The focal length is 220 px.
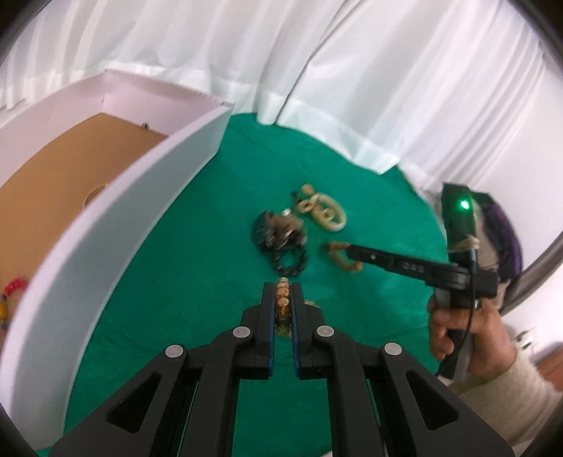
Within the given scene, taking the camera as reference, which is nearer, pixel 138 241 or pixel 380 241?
pixel 138 241

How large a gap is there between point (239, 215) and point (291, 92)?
16.15 inches

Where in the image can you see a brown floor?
(70, 158)

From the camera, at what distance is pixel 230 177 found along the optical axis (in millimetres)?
351

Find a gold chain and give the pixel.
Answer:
(282, 303)

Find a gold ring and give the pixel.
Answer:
(94,193)

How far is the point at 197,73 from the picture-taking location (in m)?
0.431

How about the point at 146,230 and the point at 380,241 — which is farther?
the point at 380,241

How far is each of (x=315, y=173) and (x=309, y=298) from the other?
30.8cm

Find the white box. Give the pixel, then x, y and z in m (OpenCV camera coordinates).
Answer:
(116, 211), at (-0.124, -0.014, 0.131)

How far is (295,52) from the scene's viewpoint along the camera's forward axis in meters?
0.409

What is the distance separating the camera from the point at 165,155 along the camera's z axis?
17.9 centimetres

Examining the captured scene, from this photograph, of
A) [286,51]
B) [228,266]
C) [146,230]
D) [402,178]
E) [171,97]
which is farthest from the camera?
[402,178]

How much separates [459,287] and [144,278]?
0.298 meters

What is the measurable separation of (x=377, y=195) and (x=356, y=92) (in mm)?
313

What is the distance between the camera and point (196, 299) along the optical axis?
0.682 ft

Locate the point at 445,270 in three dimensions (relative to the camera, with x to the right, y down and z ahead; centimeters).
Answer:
(13.7, 3.4, 14.4)

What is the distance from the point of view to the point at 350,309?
288mm

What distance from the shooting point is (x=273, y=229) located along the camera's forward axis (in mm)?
283

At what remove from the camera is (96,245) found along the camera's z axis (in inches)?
4.47

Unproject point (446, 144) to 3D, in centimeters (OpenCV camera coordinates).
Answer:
(77.6, -40.5, 76.1)
